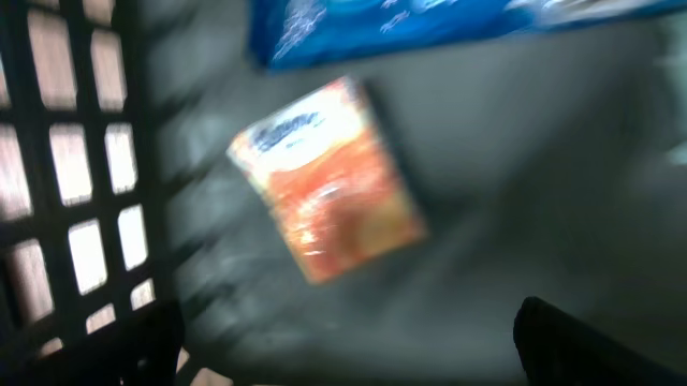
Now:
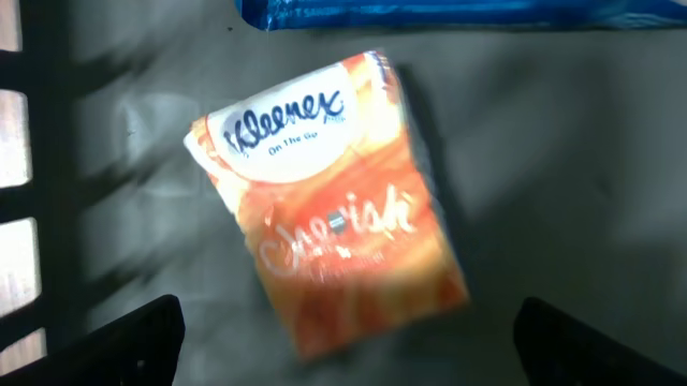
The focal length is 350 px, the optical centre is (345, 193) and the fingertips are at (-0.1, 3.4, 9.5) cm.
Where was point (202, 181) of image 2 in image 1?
[238, 177]
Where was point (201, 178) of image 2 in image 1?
[237, 175]
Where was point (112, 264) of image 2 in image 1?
[186, 237]
